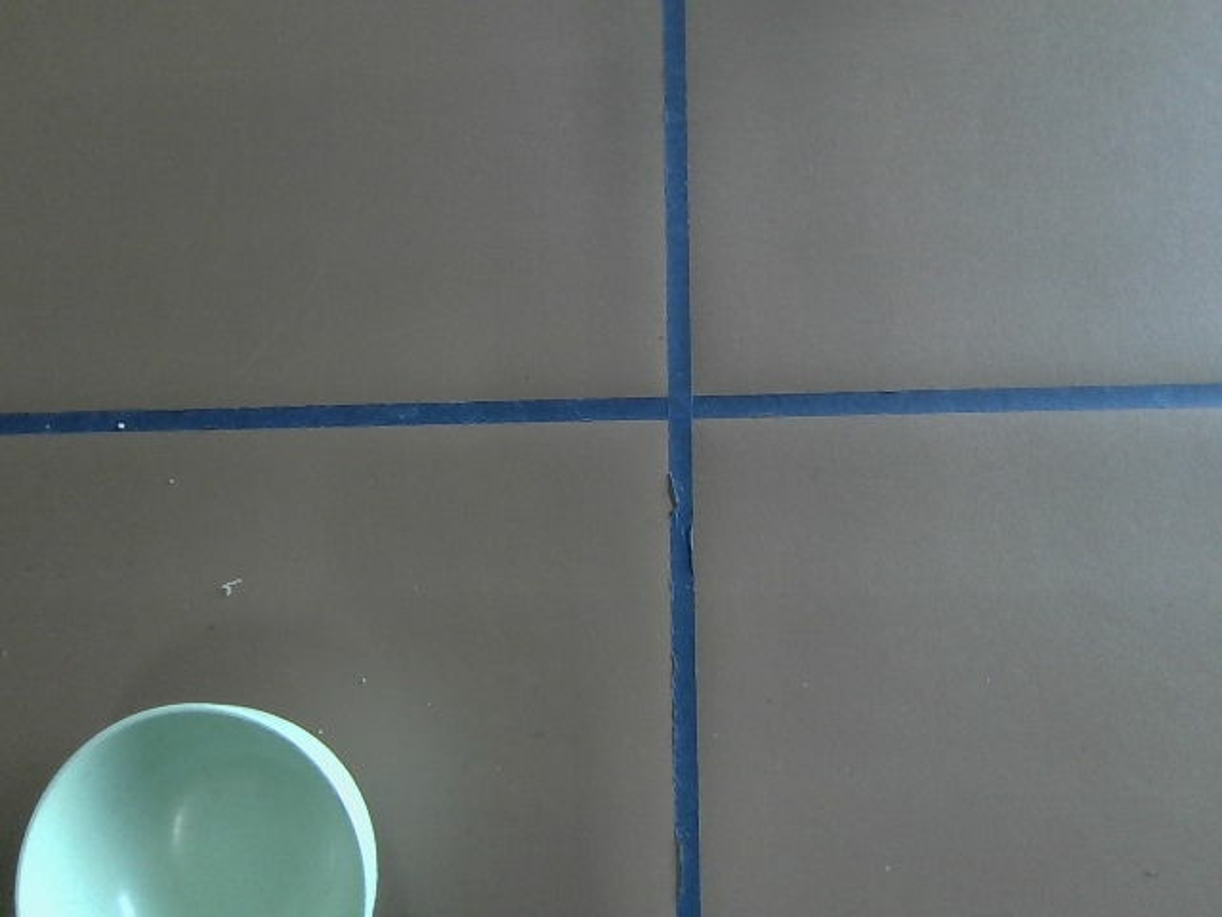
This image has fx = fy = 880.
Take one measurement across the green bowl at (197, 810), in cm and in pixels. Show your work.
True span ≈ 12.1 cm
Edge pixels: (35, 810), (365, 810)
Span in pixels = 365 − 35 = 330 px
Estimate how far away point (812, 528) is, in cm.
37.6
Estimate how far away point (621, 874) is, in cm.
36.9
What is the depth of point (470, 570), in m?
0.385
